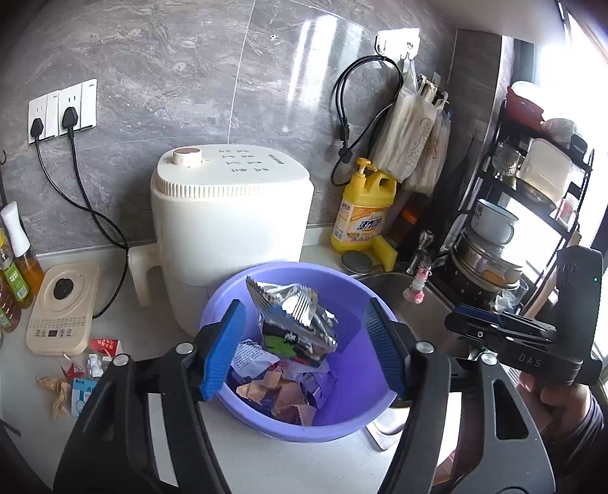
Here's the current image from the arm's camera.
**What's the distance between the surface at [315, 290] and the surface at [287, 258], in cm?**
5.5cm

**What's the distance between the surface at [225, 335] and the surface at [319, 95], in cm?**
47.0cm

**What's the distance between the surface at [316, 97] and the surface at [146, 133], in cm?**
33.5cm

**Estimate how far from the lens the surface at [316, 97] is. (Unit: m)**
0.407m

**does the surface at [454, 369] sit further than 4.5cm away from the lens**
yes

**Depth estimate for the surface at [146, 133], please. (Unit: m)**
0.307m

